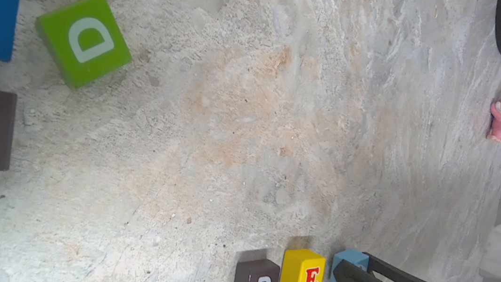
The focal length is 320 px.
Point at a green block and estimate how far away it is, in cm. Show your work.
Pixel: (79, 31)
Opposite edges: (51, 55), (117, 25)
Size in the image = sqrt((117 - 51)^2 + (55 - 25)^2) = 72 px
Physical size ≈ 3.0 cm
Distance from the camera = focal length * physical size / size in the image = 320 * 3.0 / 72 = 13.3 cm
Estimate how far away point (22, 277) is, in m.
0.148
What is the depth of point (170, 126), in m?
0.179
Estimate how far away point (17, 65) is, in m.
0.135
